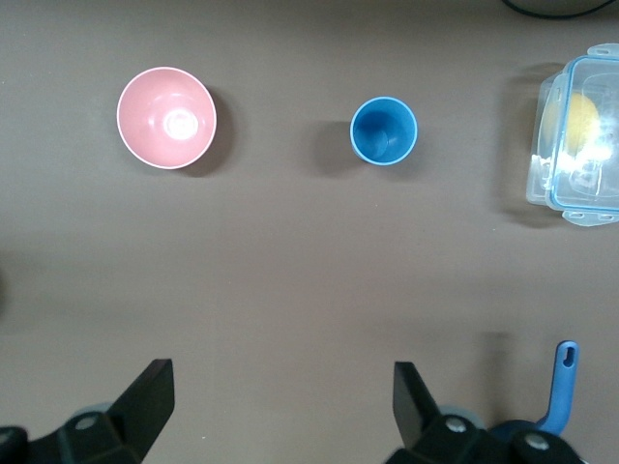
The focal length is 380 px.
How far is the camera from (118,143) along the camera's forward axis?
1.844 feet

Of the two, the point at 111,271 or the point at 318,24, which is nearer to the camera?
the point at 318,24

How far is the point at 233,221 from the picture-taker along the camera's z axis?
576 millimetres

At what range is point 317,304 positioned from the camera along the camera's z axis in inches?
23.31

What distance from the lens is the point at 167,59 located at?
54.8 centimetres

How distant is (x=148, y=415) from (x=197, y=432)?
1.883 feet

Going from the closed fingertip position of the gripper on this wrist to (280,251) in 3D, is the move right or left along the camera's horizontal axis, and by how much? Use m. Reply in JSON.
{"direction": "left", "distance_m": 0.039}

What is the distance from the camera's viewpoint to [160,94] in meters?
0.529

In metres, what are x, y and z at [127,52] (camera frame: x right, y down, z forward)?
(-0.273, -0.267, 0.547)

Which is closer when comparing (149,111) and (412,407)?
(412,407)

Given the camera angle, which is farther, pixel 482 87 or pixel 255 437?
pixel 255 437

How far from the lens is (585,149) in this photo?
52.7cm

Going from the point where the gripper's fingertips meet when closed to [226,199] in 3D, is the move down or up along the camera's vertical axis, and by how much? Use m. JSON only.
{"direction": "up", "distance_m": 0.112}

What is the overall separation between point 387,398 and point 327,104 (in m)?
0.477

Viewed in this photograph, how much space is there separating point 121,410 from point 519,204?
0.609 m

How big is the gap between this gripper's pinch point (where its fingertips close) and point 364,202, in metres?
0.434

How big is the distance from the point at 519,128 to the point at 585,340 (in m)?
0.361

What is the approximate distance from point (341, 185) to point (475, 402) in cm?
42.0

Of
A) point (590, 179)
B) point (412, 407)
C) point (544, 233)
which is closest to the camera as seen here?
point (412, 407)

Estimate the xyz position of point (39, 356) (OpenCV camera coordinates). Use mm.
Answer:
(-441, 198, 599)

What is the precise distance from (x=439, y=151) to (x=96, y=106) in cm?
52.1

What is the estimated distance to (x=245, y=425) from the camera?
61.5 centimetres

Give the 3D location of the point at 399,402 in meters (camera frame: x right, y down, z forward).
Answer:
(0.033, 0.063, 0.138)

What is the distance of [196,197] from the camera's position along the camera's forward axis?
0.572 metres

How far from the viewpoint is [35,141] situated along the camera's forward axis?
561mm

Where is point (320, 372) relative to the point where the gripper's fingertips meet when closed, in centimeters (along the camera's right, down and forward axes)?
(2.5, 16.6, 44.2)

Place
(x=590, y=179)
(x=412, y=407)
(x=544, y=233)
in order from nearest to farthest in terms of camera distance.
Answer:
(x=412, y=407) < (x=590, y=179) < (x=544, y=233)
